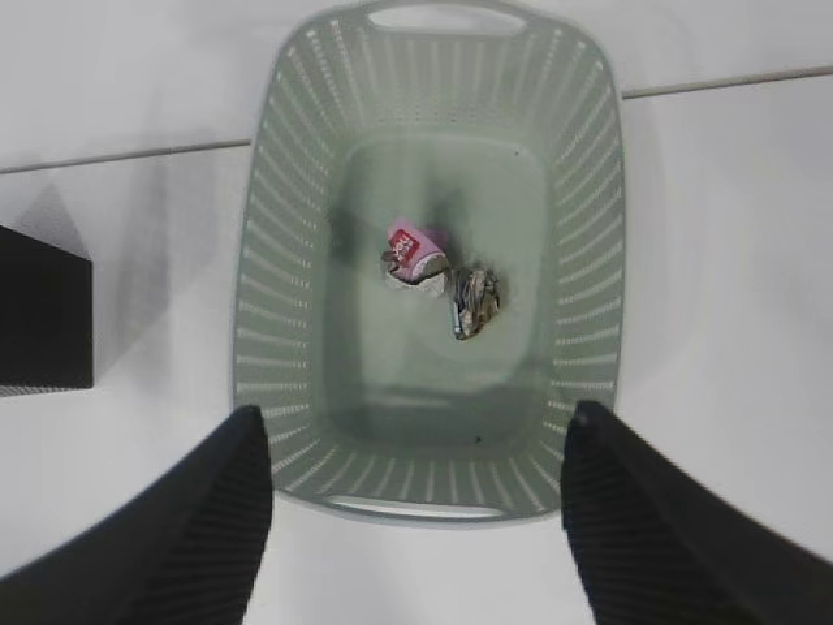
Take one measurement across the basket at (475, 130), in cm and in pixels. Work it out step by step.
Real size ≈ 15.7 cm
Edge pixels: (240, 244), (622, 271)
Apparent size = √((622 - 240)² + (271 - 244)²) = 383 px
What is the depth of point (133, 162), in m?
0.365
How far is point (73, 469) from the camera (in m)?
0.338
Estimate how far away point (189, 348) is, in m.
0.346
